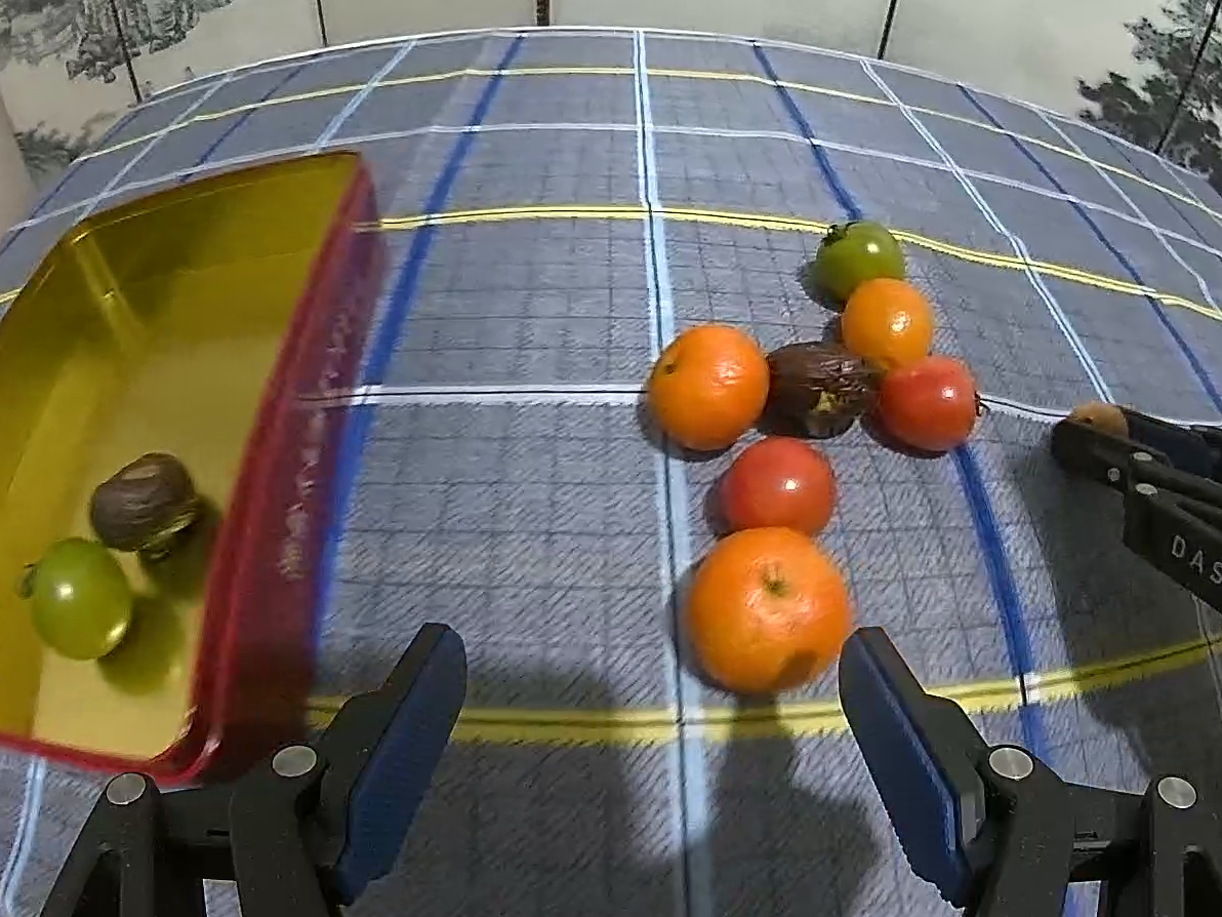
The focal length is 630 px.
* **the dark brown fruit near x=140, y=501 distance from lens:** 141 mm
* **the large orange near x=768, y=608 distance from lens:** 137 mm
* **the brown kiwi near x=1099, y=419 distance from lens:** 193 mm
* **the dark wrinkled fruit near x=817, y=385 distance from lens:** 183 mm
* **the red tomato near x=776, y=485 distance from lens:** 163 mm
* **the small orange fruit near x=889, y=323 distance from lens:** 203 mm
